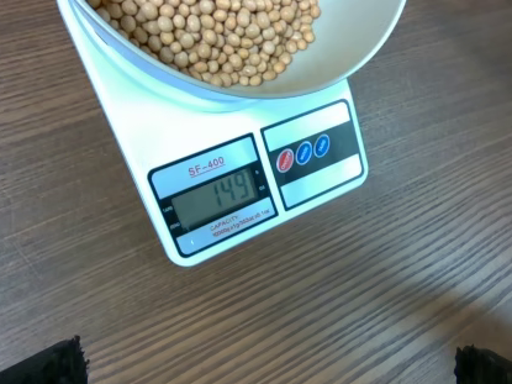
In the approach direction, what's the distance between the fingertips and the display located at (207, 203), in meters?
0.149 m.
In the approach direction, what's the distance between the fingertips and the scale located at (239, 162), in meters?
0.164 m.
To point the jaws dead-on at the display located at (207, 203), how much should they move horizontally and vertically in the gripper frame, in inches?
1.7 in to the left, then 0.9 in down.
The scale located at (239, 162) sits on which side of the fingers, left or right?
Left.
